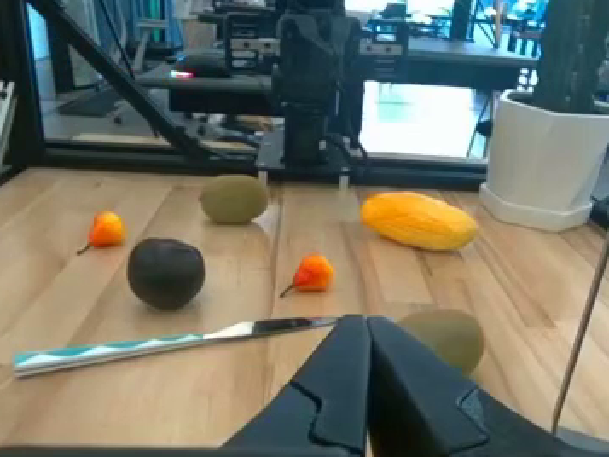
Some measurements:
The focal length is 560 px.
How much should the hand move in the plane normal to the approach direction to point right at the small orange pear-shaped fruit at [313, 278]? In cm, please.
Left 1.9 centimeters; down 13.7 centimeters

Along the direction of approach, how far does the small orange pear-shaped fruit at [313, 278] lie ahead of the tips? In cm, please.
33.1 centimeters

